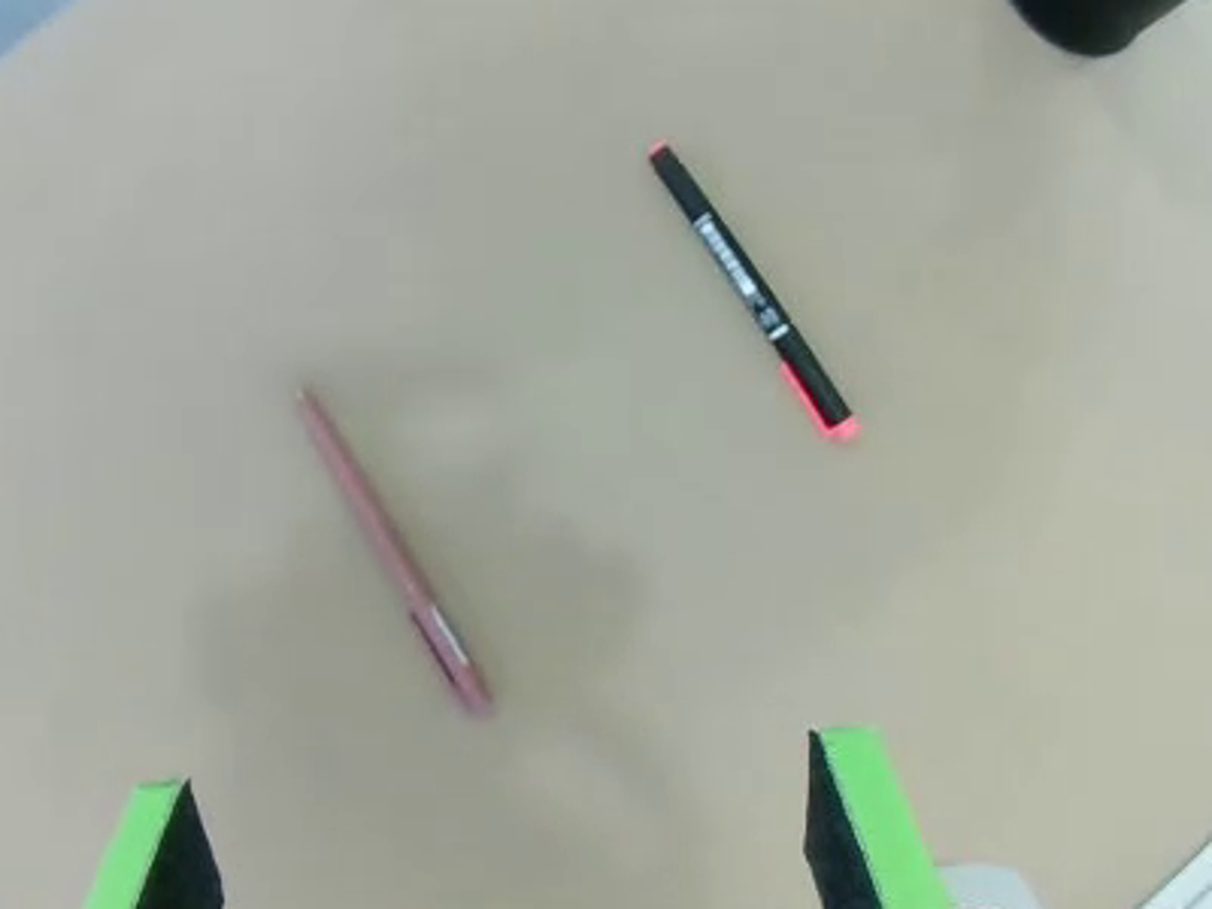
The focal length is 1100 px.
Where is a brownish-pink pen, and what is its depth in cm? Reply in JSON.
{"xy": [392, 549], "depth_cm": 41.7}
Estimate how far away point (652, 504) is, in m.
0.421
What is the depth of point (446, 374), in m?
0.421
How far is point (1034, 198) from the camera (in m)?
0.420
